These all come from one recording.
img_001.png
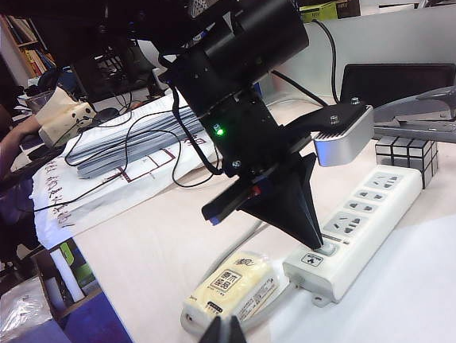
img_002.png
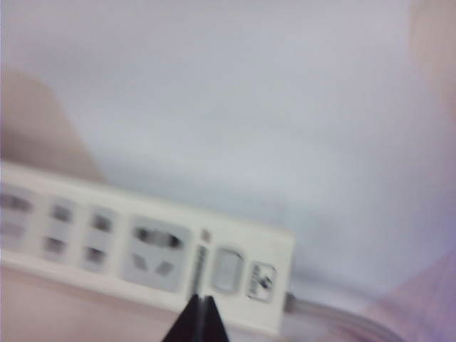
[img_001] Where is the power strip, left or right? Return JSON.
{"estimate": "right"}
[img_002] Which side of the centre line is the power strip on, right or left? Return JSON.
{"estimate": "left"}
